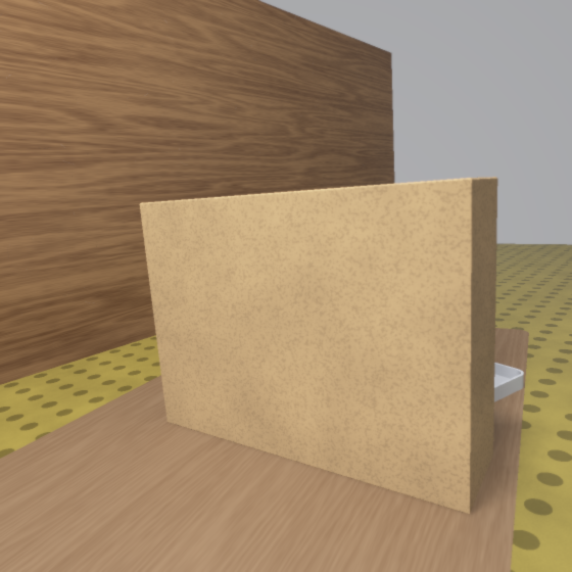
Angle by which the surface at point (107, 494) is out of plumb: 90 degrees
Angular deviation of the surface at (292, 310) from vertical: 0 degrees
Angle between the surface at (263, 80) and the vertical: 0 degrees
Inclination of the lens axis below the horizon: 11 degrees
